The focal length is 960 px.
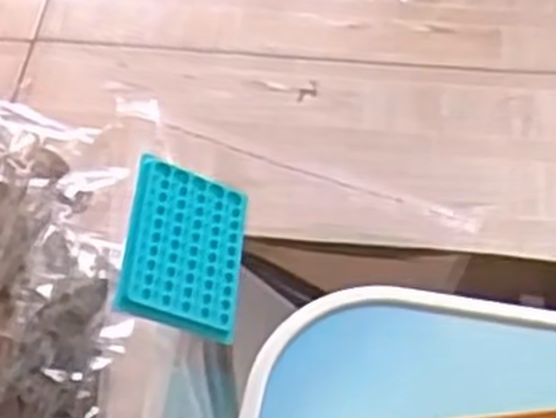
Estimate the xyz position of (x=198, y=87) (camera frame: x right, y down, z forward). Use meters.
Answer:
(-0.087, -0.133, 1.058)

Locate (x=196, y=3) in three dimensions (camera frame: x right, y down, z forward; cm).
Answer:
(-9.7, -24.6, 116.3)

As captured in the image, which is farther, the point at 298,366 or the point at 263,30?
the point at 263,30

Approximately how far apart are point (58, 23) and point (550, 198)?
57.8 cm

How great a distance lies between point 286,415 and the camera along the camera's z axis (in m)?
0.279

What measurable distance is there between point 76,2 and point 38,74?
0.326 ft

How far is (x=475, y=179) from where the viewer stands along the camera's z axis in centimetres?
99.3

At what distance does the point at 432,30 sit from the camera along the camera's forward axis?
1.134m

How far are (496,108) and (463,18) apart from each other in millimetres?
144

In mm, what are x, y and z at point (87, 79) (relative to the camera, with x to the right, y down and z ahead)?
(-212, -144, 1083)

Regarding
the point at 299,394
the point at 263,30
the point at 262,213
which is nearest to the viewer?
the point at 299,394

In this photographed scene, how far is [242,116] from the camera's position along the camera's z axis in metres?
1.043

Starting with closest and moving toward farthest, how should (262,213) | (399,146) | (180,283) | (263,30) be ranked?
(180,283) < (262,213) < (399,146) < (263,30)

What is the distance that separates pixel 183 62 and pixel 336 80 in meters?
0.171

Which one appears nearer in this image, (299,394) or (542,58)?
(299,394)

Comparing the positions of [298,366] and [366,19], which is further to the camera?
[366,19]

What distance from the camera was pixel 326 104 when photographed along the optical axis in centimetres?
104.5

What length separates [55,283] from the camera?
700 millimetres

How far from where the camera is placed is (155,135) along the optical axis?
2.543 ft

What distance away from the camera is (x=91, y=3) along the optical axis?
111.9 cm

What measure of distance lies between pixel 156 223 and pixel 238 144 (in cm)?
11.8

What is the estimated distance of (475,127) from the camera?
1034 millimetres

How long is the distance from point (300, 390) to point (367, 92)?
80.0 cm
